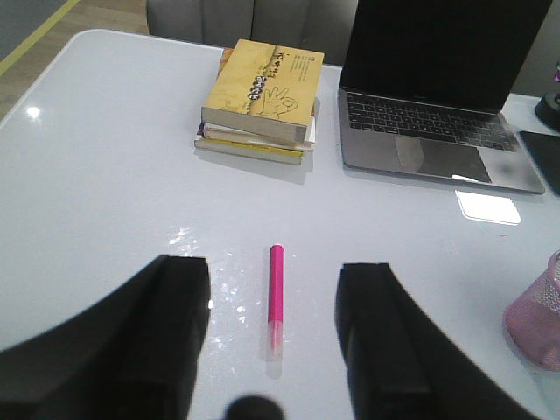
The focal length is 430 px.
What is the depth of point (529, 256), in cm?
55.0
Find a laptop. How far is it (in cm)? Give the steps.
Position in the image: (432, 66)
Edges: (338, 89), (507, 95)
Span in the image = √((507 − 338)² + (95 − 89)²) = 169 px
Actual span ≈ 29.8 cm
Depth = focal length × actual span / span in the image = 430 × 29.8 / 169 = 75.8 cm
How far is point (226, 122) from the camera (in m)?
0.581
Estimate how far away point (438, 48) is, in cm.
71.8
